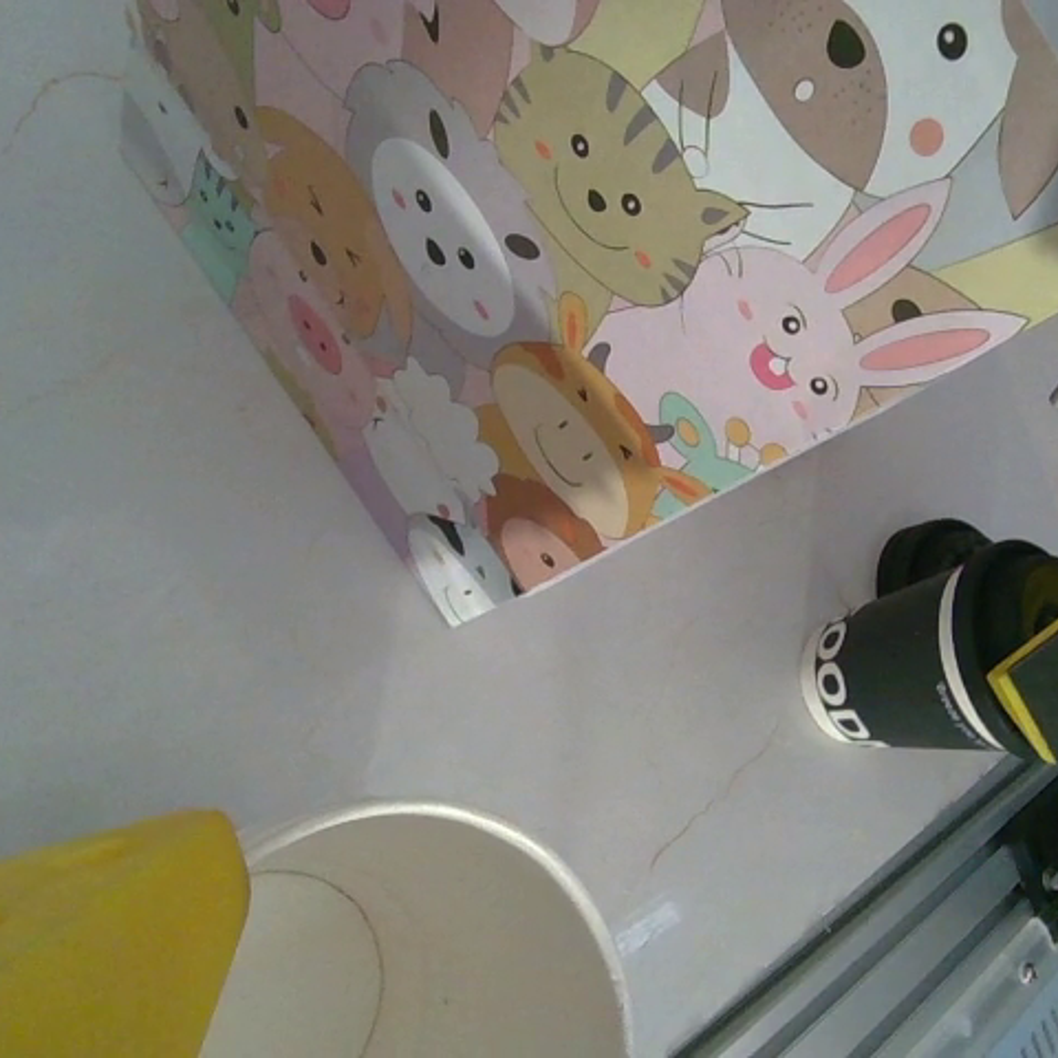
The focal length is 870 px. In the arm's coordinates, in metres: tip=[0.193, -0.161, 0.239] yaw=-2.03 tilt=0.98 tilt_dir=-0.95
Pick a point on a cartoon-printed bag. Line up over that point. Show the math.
Cartoon-printed bag: at (567, 263)
Where the gripper would land: (432, 856)
Offset right in the image ≈ 0.013 m
Offset up in the image ≈ 0.119 m
Image right, in the arm's axes = (cos(yaw), sin(yaw)) = (cos(-2.03), sin(-2.03)) = (-0.443, -0.896)
Image up, in the arm's axes = (-sin(yaw), cos(yaw)) = (0.896, -0.443)
Move = offset right × image right + offset up × image up = 0.013 × (-0.443, -0.896) + 0.119 × (0.896, -0.443) = (0.101, -0.064) m
Target = tip + move = (0.193, -0.161) + (0.101, -0.064) = (0.294, -0.225) m
Distance to move = √(0.101² + (-0.064)²) = 0.120 m
Lined up before the move (within 0.02 m)? 0.120 ≥ 0.02, so no
